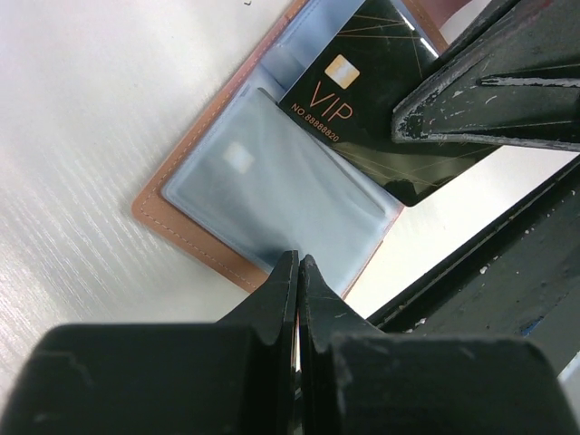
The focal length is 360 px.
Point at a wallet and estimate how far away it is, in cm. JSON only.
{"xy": [250, 189], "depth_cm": 14.3}
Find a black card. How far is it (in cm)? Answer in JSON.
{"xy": [377, 59], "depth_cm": 12.7}
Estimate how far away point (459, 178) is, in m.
0.20
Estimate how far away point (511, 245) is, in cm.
22.7
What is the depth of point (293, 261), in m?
0.13
